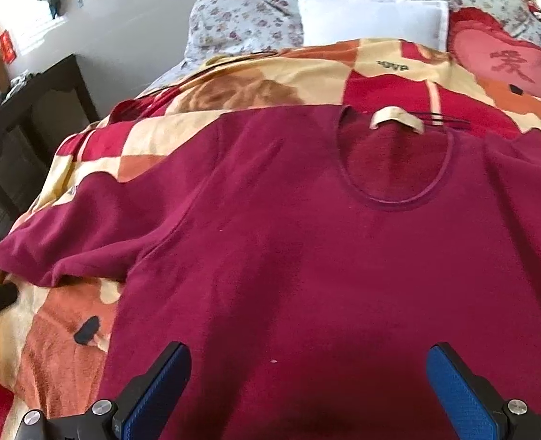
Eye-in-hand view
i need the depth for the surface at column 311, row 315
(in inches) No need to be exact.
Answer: 7 inches.
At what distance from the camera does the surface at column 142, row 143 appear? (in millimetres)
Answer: 322 millimetres.
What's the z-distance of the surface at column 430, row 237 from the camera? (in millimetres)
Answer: 176 millimetres.
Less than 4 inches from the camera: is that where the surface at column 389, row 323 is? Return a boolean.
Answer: False
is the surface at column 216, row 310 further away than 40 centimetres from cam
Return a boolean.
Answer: False
